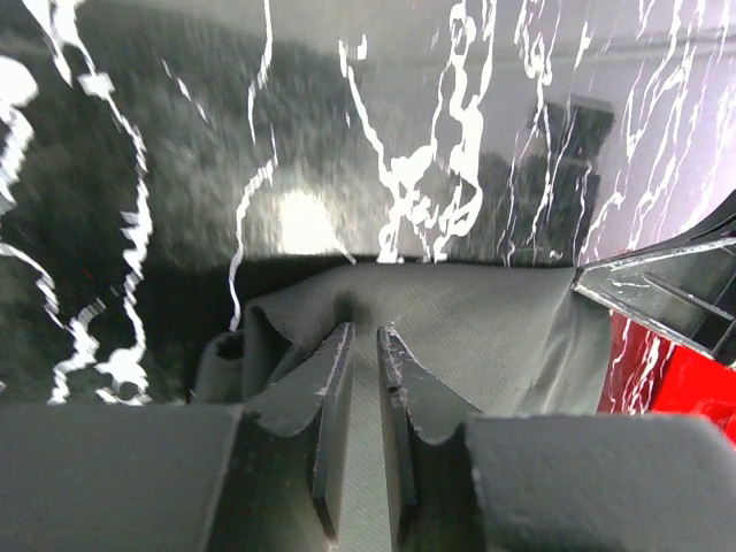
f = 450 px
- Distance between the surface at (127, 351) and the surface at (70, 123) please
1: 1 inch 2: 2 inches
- 2: 2 inches
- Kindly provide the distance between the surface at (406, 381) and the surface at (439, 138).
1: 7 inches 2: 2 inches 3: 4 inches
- 3: 4 inches
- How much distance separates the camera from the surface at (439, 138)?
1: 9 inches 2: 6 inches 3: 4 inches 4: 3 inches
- 2: 6 inches
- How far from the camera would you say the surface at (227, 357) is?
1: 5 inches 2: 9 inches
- 1: 5 inches
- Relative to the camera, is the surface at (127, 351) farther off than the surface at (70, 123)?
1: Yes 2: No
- 1: Yes
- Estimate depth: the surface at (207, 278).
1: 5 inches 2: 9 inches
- 1: 5 inches
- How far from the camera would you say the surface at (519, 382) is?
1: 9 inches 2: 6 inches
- 1: 9 inches
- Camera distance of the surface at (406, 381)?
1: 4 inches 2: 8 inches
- 1: 4 inches
